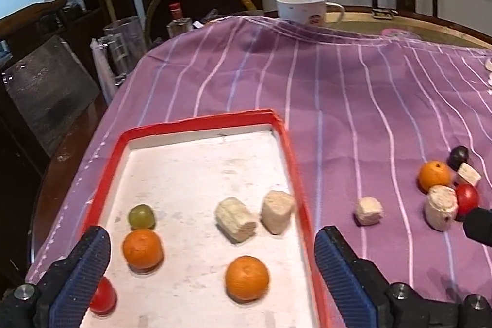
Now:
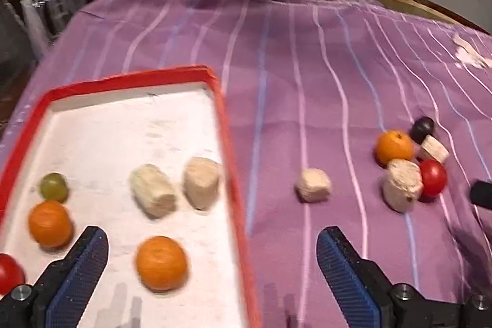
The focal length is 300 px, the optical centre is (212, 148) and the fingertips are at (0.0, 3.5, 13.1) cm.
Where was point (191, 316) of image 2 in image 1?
[271, 321]
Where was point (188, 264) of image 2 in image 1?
[269, 278]
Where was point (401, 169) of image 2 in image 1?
[439, 193]
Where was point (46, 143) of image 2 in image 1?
[125, 178]
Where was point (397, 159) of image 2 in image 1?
[436, 185]
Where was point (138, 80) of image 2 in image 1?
[209, 122]
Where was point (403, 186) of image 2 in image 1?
[441, 208]
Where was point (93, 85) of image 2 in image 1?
[169, 127]
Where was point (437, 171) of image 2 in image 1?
[470, 193]
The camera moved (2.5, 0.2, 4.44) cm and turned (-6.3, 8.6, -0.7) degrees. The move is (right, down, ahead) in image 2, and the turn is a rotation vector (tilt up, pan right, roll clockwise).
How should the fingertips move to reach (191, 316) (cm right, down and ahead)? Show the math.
Match in image 1: (271, 321)
Lens distortion: too large to triangulate
Estimated depth ≈ 16.4 cm
Right of the camera ≈ -1.3 cm
Down from the camera ≈ 10.4 cm
Offset = (right, down, depth) - fingertips = (-1.3, 10.4, 16.4) - (0.0, 3.5, 13.1) = (-1.3, 6.9, 3.3) cm
Between the fingers? no
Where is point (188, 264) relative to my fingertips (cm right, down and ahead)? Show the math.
Match in image 1: (269, 278)
Lens distortion: too large to triangulate
Estimated depth ≈ 17.5 cm
Right of the camera ≈ -1.5 cm
Down from the camera ≈ 7.2 cm
Offset = (right, down, depth) - fingertips = (-1.5, 7.2, 17.5) - (0.0, 3.5, 13.1) = (-1.5, 3.7, 4.4) cm
Between the fingers? no
